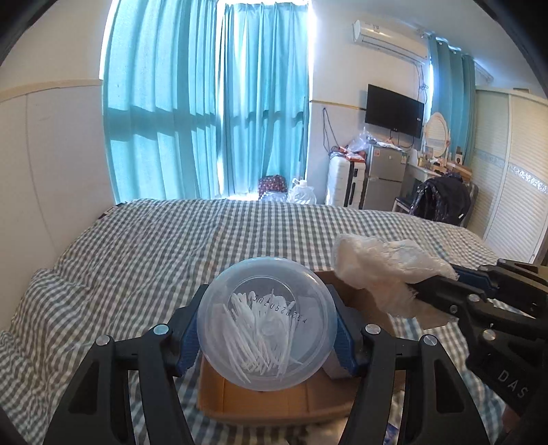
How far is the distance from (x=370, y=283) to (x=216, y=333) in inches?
3.52

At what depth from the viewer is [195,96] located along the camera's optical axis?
126.5 cm

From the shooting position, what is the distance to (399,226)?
1.708ft

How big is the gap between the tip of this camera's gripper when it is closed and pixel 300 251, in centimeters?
34.7

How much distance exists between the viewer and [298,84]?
1.755m

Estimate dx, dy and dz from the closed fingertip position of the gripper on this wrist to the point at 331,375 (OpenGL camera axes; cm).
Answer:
(8.9, -15.7, -10.0)

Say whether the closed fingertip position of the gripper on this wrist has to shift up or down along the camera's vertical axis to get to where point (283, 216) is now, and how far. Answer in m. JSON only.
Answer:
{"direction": "up", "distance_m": 0.085}

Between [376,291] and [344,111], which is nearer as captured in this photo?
[376,291]

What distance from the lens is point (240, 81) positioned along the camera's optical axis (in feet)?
5.763

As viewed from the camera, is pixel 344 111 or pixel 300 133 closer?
pixel 344 111

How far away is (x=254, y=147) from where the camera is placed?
2150mm

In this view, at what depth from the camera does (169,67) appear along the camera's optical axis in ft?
2.805

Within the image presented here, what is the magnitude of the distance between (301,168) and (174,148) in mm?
1427

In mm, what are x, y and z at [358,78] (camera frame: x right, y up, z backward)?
(929, 1572, -1538)

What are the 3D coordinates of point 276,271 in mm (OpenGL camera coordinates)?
(5, -16, -89)

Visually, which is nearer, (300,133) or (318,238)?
(318,238)

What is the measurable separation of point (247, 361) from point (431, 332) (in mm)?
383

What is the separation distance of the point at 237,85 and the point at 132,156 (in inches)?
61.18

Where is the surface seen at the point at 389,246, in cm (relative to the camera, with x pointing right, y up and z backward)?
(7.2, -0.7, -10.8)

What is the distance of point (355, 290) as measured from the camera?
30.2 cm

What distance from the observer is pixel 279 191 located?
2115 millimetres

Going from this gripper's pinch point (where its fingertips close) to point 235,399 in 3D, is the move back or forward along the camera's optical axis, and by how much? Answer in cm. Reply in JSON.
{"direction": "forward", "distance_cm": 8.5}

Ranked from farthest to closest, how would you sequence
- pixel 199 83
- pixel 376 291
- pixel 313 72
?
1. pixel 313 72
2. pixel 199 83
3. pixel 376 291

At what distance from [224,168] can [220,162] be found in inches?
3.55

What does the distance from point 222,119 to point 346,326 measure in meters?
2.268

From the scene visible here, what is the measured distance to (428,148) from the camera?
166.3 cm

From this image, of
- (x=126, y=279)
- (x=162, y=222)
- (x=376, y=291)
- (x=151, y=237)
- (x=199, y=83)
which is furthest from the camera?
(x=199, y=83)
